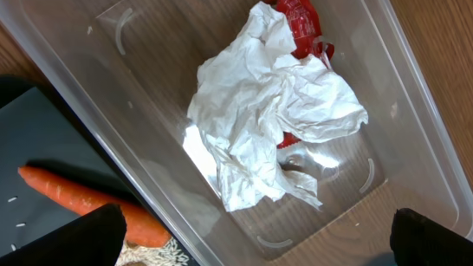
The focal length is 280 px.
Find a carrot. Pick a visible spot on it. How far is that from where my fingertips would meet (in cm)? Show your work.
Where the fingertips would meet: at (257, 219), depth ~ 9.5 cm
Carrot: at (76, 197), depth ~ 22.8 cm
Forward = object depth - fingertip depth = 22.8 - 9.5 = 13.3 cm
Right of the fingertips ~ -14.9 cm
Down from the fingertips ~ 3.0 cm
Straight-line distance = sqrt(forward**2 + right**2 + down**2) = sqrt(13.3**2 + (-14.9)**2 + 3.0**2) = 20.2 cm
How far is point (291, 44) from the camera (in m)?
0.206
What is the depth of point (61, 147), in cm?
23.6
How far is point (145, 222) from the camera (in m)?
0.238
